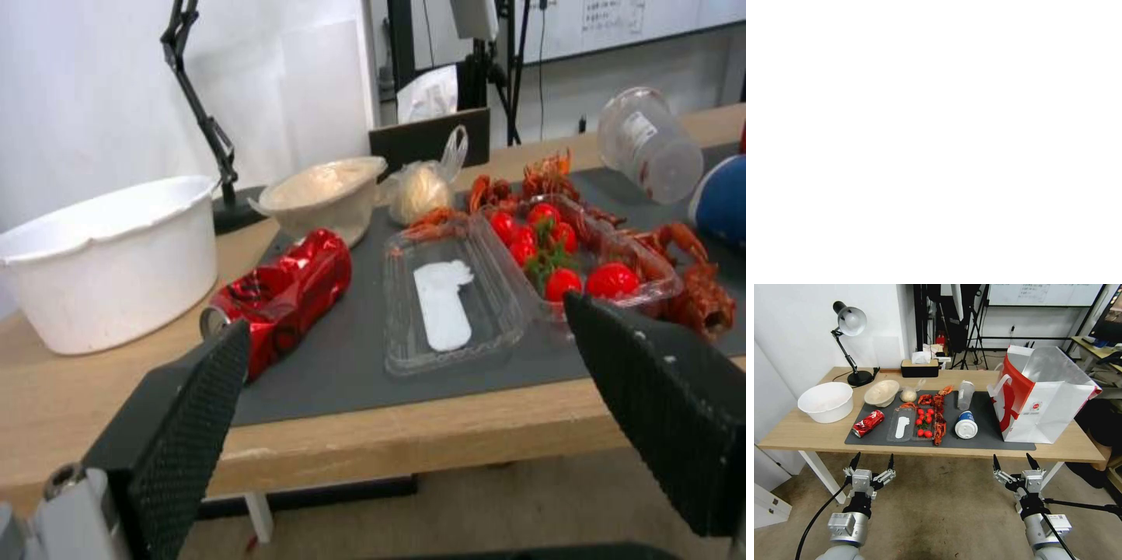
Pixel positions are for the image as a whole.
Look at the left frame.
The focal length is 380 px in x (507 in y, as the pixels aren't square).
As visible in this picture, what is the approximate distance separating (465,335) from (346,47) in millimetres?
586

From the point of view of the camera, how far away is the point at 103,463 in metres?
0.069

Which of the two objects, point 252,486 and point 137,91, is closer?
point 252,486

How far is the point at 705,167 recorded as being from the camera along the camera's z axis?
0.498 m

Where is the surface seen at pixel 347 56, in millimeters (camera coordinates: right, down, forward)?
(-51, -333, 734)

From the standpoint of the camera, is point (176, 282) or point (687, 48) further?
point (687, 48)

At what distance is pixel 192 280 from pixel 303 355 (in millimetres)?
189

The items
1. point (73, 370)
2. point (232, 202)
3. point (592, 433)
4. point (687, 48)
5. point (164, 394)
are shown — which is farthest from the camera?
point (687, 48)

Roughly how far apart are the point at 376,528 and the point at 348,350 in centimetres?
88.6

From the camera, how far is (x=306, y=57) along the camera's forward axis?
2.432 ft

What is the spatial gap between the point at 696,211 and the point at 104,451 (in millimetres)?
472

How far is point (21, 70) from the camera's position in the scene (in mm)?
781

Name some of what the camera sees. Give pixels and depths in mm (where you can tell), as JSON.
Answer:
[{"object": "beige bowl", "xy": [325, 195]}, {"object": "crushed red can", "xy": [283, 291], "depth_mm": 327}, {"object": "clear cup", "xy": [651, 143]}, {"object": "knotted clear bag", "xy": [420, 191]}]

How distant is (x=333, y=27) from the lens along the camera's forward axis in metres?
0.720

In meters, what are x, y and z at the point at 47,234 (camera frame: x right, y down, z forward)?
(-0.394, -0.045, 0.451)

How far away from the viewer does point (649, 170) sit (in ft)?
1.390

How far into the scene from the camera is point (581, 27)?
2.345 meters

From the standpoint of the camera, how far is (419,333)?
0.313 metres
